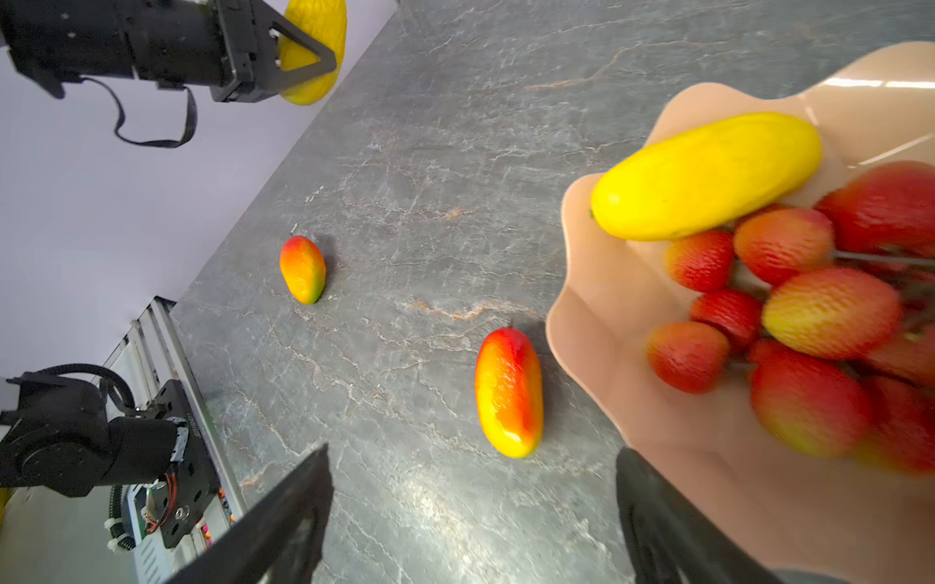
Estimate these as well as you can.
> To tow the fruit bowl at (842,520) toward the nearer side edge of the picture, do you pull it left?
No
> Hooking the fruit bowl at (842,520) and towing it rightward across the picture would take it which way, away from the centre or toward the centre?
Away from the centre
